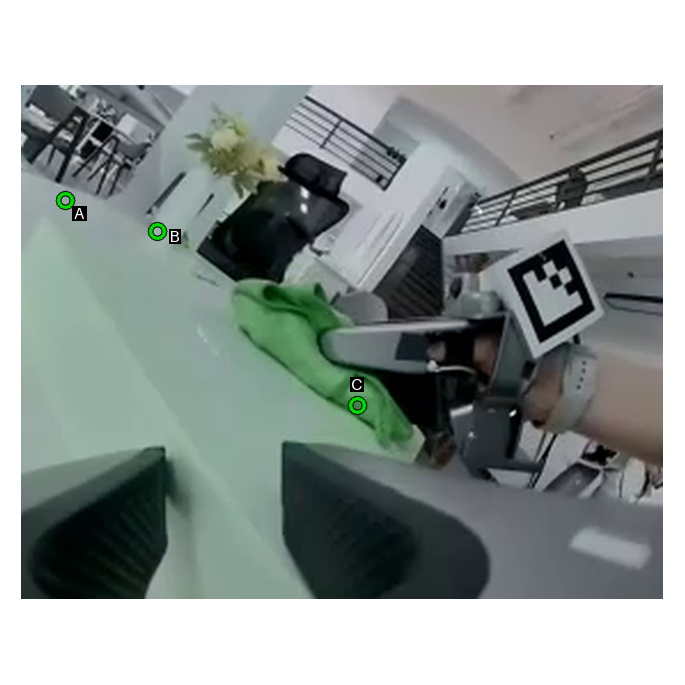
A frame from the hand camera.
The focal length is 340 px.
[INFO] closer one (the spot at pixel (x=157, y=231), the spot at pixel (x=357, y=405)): The spot at pixel (x=357, y=405).
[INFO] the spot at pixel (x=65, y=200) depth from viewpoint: 382 mm.
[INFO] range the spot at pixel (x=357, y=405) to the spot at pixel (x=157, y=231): 585 mm.
